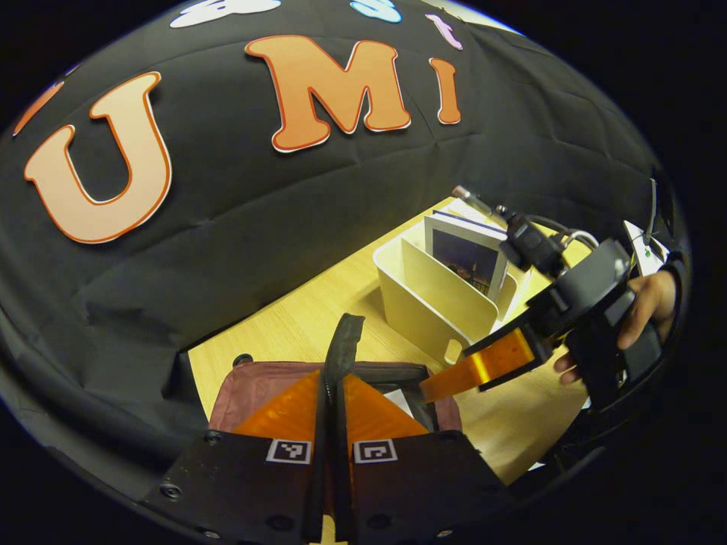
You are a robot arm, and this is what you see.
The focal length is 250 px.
(1) Distance between the surface at 239,413 and the surface at 169,391 please
Solution: ~275 millimetres
(2) What distance separates the surface at 172,213 from the camera?
Solution: 292 millimetres or so.
(3) Depth of the surface at 404,329 from the viewer?
Solution: The surface at 404,329 sits about 485 millimetres away.
(4) What's the z-distance of the surface at 169,391 from the camera?
Solution: Its depth is about 359 millimetres.
(5) Verify: the surface at 415,144 has smaller depth from the camera than the surface at 249,111. Write 1 for yes and 0 for no.
Solution: 0
(6) Quick one: depth of the surface at 239,413?
Solution: Depth: 279 millimetres.
